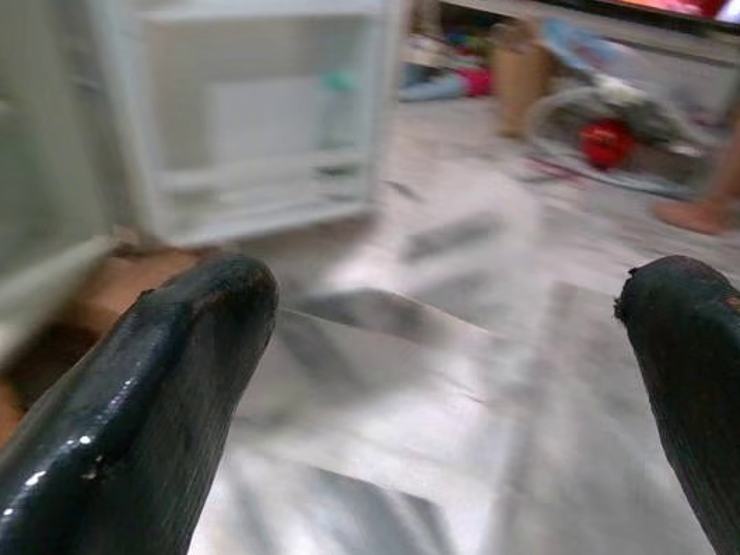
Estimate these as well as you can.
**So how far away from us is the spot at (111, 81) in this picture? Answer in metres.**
0.827 m

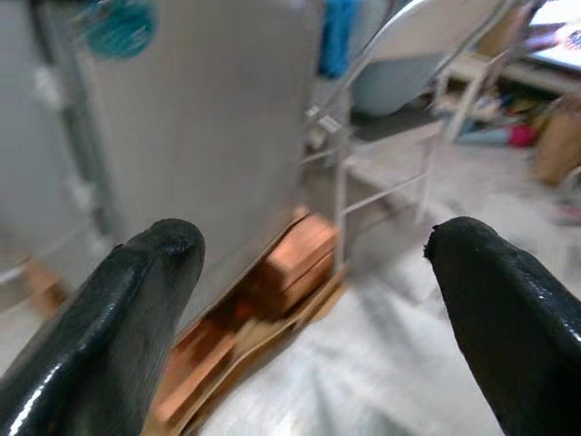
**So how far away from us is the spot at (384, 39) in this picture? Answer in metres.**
0.724 m

